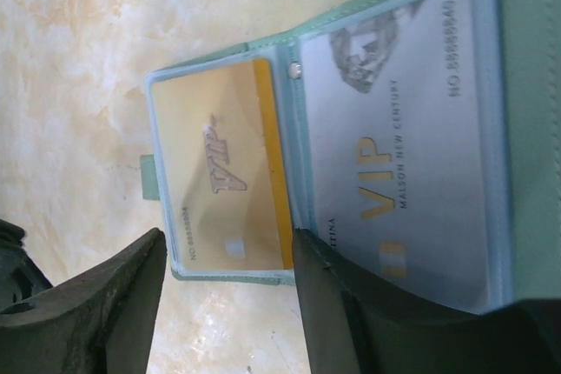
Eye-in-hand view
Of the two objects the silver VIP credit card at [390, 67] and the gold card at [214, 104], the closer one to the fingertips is the gold card.
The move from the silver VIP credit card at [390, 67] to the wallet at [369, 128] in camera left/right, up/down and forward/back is 0.2 inches to the left, 0.7 inches down and 0.3 inches forward.
